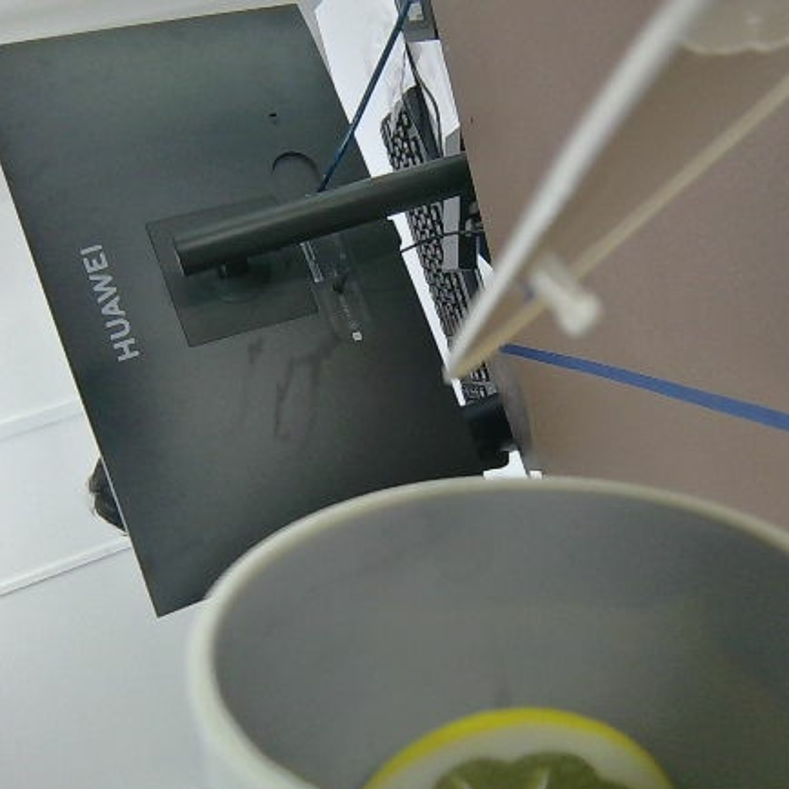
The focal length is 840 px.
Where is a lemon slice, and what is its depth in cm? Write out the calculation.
Position in the image: (500, 773)
Endpoints: (373, 774), (666, 774)
Span in pixels = 666 − 373 = 293 px
Real span ≈ 4.6 cm
Distance = focal length × real span / span in pixels = 840 × 4.6 / 293 = 13.2 cm
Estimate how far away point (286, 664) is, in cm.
12.2
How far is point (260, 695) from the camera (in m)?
0.117
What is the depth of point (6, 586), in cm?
240.0
